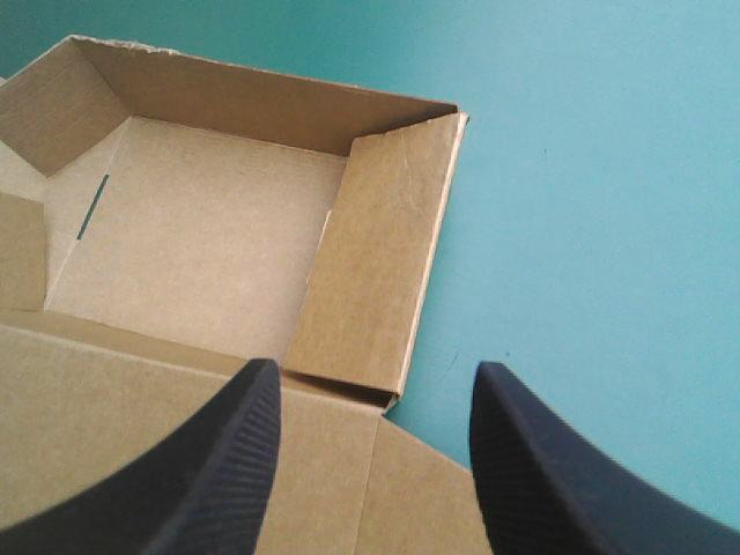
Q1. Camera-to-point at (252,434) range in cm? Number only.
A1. 9.7

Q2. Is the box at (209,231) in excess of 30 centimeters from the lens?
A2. Yes.

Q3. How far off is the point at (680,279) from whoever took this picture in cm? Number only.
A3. 42.1

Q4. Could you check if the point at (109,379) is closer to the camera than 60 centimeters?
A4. Yes.

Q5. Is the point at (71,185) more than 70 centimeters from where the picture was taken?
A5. No.

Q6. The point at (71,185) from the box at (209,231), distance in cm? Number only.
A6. 12.3

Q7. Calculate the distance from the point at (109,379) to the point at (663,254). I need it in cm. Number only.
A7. 38.2

